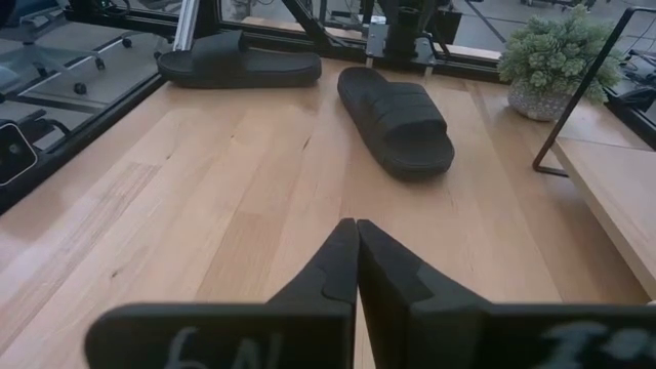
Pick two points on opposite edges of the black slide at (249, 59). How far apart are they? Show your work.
Physical size ≈ 23.1 cm
Opposite edges: (159, 59), (319, 59)
Apparent size = 319 − 159 = 160 px
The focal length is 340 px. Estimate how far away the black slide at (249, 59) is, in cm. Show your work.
Distance = focal length × physical size ÷ apparent size = 340 × 23.1 ÷ 160 = 49.1 cm
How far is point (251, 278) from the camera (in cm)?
25.9
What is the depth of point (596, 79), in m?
0.424
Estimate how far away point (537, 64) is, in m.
0.427
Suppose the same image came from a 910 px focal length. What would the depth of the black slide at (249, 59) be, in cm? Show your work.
Distance = focal length × physical size ÷ apparent size = 910 × 23.1 ÷ 160 = 131.4 cm
